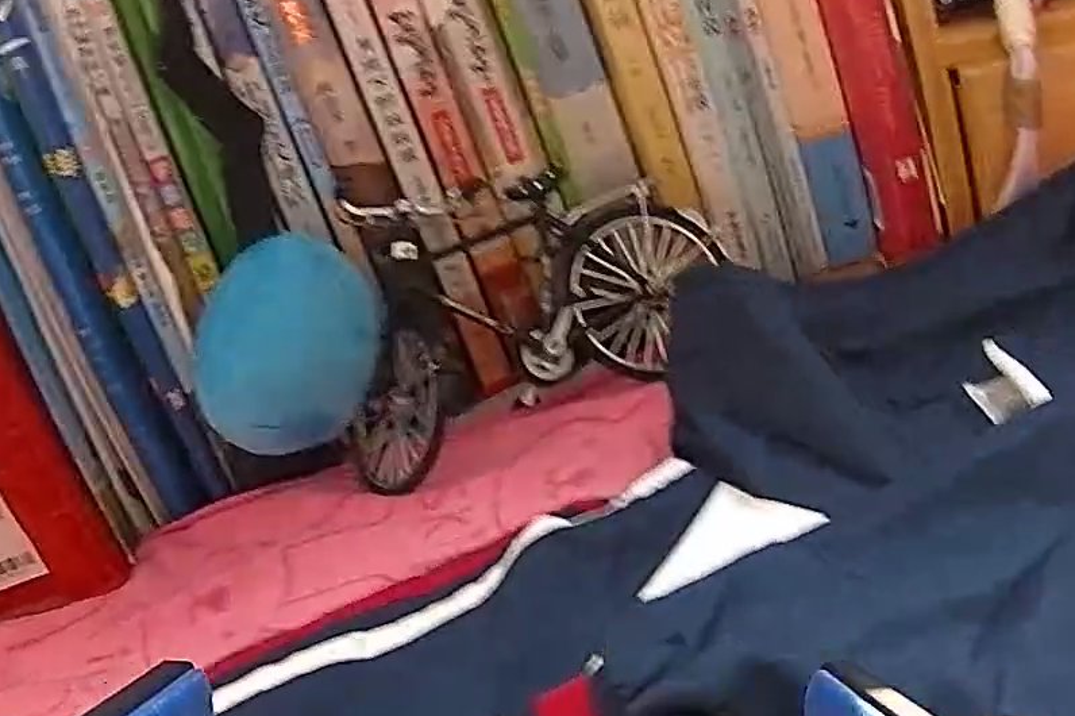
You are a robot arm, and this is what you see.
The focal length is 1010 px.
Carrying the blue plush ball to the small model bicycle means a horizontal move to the right in the frame.
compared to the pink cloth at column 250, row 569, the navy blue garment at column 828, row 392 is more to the right in this shot.
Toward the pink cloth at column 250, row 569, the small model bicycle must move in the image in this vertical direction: down.
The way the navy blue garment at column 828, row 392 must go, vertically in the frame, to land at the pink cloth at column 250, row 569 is down.
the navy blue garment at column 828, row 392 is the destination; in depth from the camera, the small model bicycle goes closer
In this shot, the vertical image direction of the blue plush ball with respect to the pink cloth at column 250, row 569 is up.
